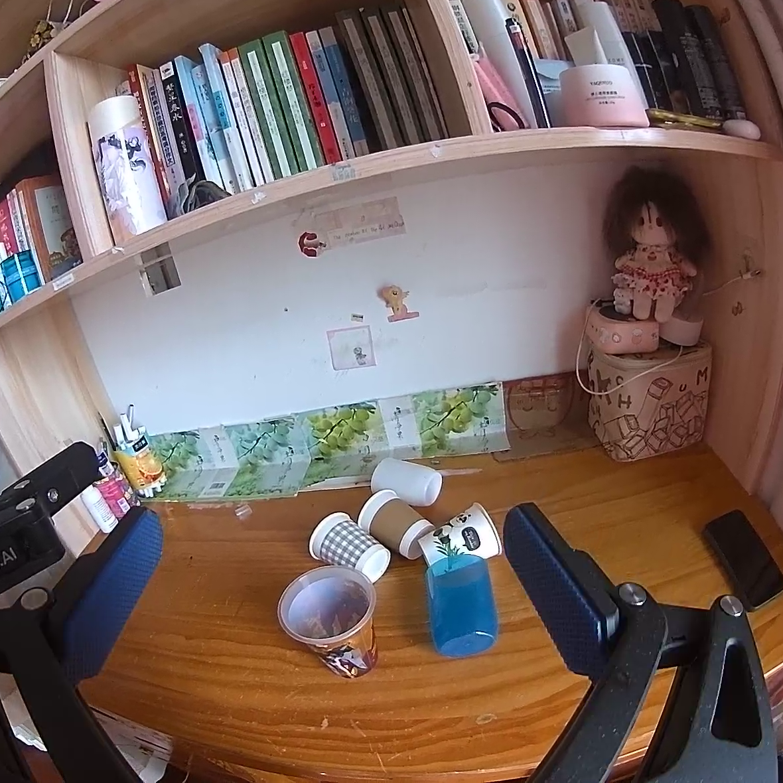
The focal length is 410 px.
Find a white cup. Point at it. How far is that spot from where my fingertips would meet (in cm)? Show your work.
Where the fingertips would meet: pixel (338, 502), depth ≈ 12.9 cm
White cup: pixel (407, 479), depth ≈ 57.1 cm
Ahead = object depth - fingertip depth = 57.1 - 12.9 = 44.2 cm
Right of the fingertips ≈ 10.3 cm
Down from the fingertips ≈ 9.2 cm
Total distance = √(ahead² + right² + down²) = √(44.2² + 10.3² + 9.2²) = 46.3 cm
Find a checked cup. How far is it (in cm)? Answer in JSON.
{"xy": [348, 545], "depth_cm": 47.0}
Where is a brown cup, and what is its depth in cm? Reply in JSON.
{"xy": [395, 525], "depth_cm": 48.8}
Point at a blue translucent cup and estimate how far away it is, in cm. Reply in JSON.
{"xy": [461, 604], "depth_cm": 35.4}
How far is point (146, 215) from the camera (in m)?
0.370
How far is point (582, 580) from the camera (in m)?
0.072
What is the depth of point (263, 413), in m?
0.760
